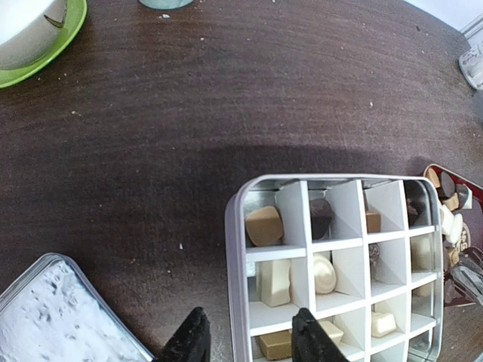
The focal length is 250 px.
How far left or right should I steer the arm to line up with the white divided box at column 396, row 286, in m? A rough figure will do. Just the number. Count left as positive. -0.12
How far off are the gripper fingertips from the chocolate at column 321, row 210, in m? A rough figure will do. Just the number. 0.12
What advance is still needed to bring the fingertips level with the white divided box at column 396, row 286, in m? A rough figure will do. Just the number. 0.06
